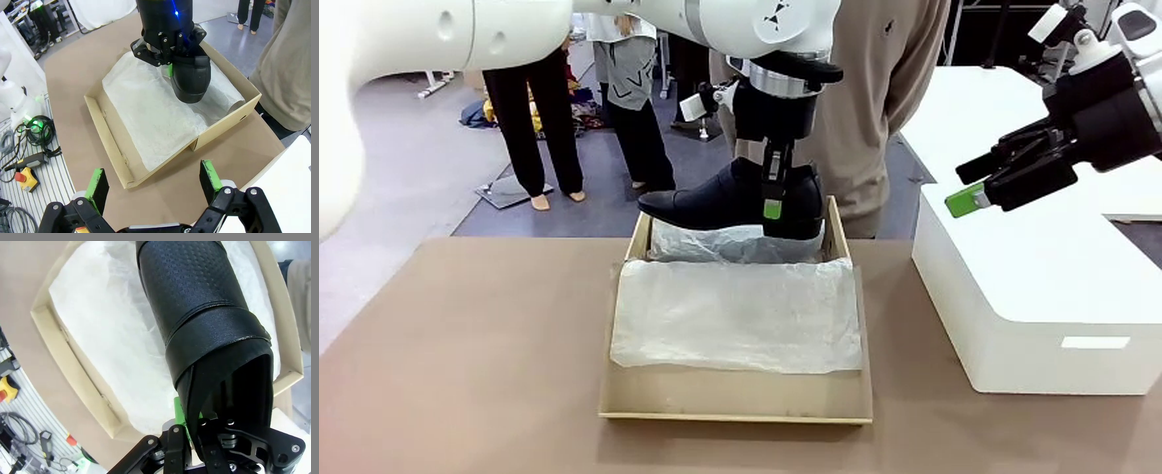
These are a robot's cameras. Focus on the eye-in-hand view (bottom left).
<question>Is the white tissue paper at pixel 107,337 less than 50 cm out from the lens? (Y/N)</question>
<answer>Y</answer>
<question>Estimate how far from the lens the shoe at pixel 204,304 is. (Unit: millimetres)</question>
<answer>94 mm</answer>
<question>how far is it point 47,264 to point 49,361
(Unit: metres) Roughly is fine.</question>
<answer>0.22 m</answer>
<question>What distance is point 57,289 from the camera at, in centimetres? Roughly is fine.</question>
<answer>24 cm</answer>
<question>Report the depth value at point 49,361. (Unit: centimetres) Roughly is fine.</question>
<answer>36 cm</answer>
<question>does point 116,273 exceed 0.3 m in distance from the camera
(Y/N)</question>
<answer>N</answer>
